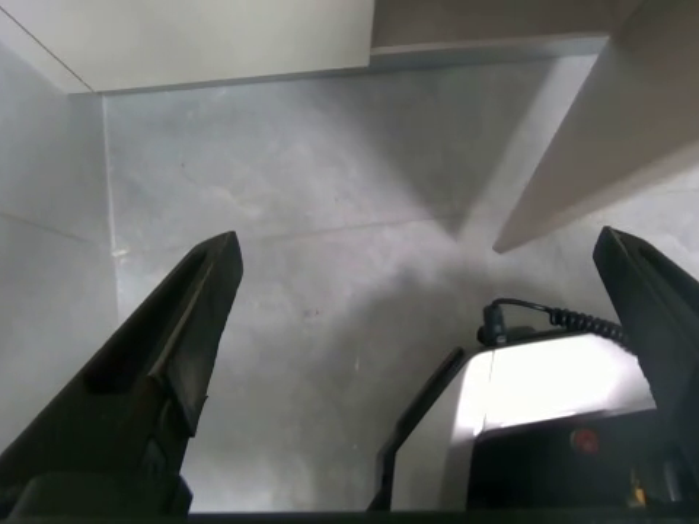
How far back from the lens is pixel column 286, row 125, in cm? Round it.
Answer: Approx. 82 centimetres.
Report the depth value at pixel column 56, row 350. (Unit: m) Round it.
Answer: Approx. 0.64 metres.
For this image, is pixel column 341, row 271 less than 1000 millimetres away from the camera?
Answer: Yes.
